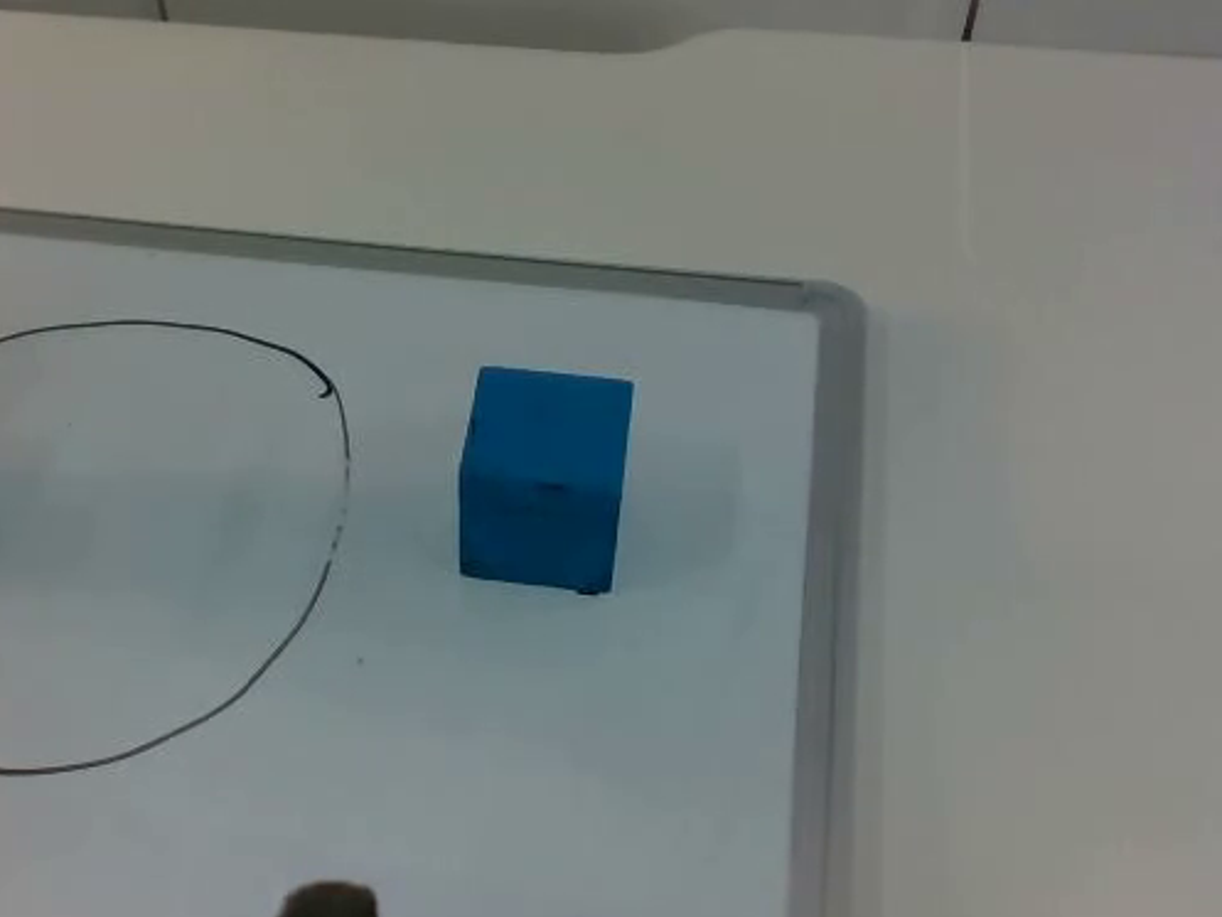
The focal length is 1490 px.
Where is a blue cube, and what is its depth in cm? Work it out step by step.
Location: (539, 480)
Edge pixels: (530, 582), (552, 375)
Size in pixels = sqrt((552 - 530)^2 + (582 - 375)^2) = 208 px
Real size: about 6.5 cm
Distance from the camera = focal length * real size / size in pixels = 1490 * 6.5 / 208 = 46.6 cm
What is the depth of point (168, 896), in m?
0.410
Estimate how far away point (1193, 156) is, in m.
0.616
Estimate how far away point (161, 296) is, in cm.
58.4
